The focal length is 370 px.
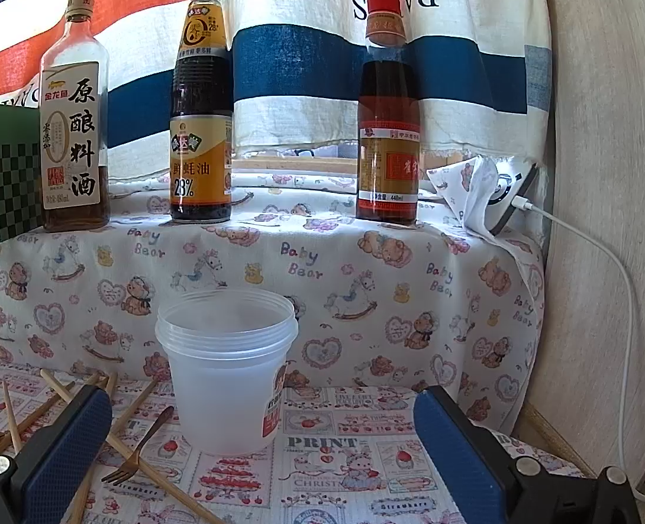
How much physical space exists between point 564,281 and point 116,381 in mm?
445

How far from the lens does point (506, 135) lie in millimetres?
345

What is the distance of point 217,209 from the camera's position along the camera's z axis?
32.3 cm

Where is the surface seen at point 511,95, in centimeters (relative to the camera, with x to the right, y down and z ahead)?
(21.3, -18.1, 32.9)

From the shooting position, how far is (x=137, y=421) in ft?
0.81

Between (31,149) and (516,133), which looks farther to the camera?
(516,133)

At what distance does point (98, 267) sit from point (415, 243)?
28.0cm

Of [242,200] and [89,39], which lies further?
[242,200]

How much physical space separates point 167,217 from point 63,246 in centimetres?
11.1

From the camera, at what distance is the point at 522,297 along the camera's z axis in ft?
1.08

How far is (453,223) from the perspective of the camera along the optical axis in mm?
403

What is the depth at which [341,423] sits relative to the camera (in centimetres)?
28.2

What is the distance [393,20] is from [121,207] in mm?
362

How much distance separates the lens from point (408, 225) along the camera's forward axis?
336 mm

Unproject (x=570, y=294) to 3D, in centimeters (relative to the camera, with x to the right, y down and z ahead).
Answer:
(23.8, 2.6, 28.5)

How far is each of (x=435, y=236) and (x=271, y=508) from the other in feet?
0.83

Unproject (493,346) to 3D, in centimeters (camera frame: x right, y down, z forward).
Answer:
(18.6, 8.6, 35.1)

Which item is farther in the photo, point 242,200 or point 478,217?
point 242,200

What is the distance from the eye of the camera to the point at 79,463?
0.07m

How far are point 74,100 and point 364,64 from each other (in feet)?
0.92

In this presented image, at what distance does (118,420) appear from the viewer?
0.783 feet
